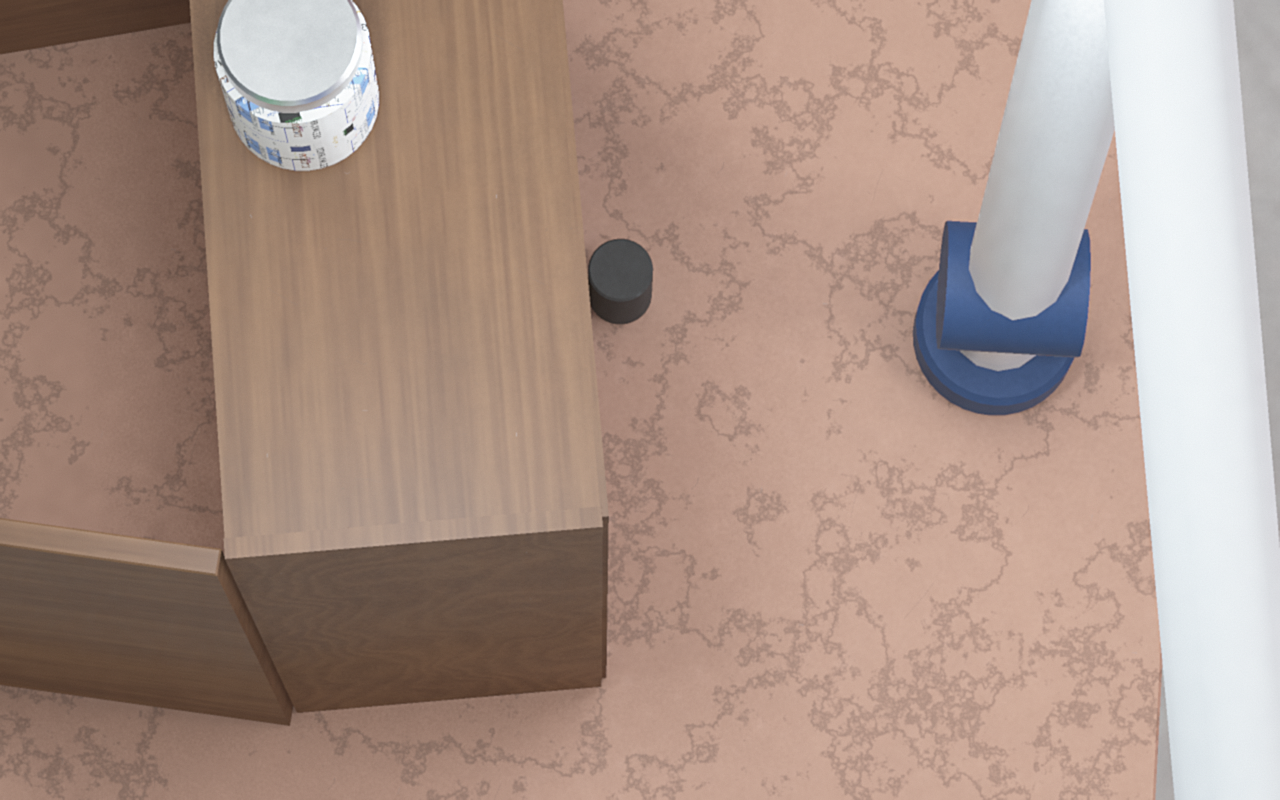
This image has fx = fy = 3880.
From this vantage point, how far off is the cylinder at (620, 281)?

2.42 m

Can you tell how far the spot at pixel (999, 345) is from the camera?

2.34 m

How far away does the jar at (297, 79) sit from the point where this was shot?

1.89 m

